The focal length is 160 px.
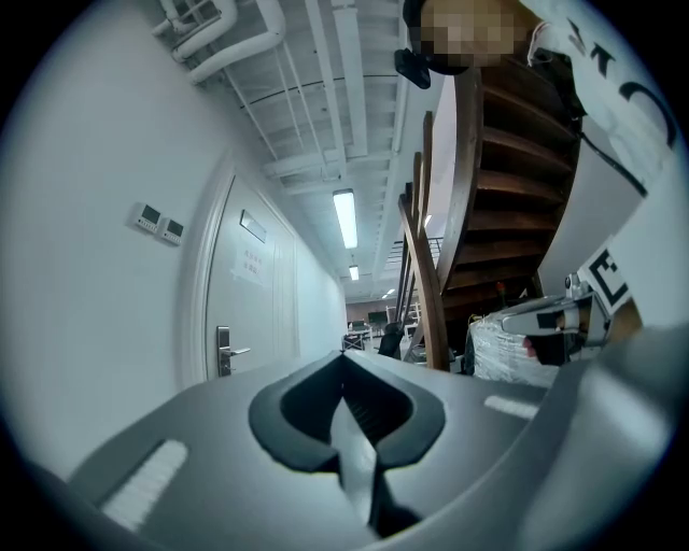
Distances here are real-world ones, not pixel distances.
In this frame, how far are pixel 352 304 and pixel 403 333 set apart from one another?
2.474 metres

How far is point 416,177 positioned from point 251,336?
1678 millimetres

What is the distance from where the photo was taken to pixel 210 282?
595mm

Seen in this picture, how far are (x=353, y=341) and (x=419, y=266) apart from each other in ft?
10.194

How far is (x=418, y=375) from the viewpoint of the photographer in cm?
7.1

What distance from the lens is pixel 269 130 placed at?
0.963 meters

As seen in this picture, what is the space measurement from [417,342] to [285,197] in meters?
2.317

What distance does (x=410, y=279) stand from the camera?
1.767 metres

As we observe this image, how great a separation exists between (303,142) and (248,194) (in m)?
0.553

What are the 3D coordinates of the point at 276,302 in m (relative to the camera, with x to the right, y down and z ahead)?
(-0.497, 0.204, 1.141)

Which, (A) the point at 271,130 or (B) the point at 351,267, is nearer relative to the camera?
(A) the point at 271,130

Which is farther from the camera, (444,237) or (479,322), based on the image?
(444,237)

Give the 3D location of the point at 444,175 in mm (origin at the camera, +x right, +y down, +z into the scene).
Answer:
(1541, -1530, 2035)

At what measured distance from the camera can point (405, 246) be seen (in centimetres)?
182.8

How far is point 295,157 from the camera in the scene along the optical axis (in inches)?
40.71

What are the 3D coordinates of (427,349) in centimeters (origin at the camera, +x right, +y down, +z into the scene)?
(70.6, 62.0, 120.5)

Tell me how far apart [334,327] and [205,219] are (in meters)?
2.859

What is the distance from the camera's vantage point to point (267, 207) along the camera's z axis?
113.7 centimetres

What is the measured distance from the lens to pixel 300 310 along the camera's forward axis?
158.2 cm

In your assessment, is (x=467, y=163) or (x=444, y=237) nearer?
(x=467, y=163)

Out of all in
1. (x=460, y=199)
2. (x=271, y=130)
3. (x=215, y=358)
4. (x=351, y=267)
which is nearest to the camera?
(x=215, y=358)

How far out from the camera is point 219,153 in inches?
24.24

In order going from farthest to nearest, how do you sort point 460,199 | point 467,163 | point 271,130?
point 271,130, point 460,199, point 467,163
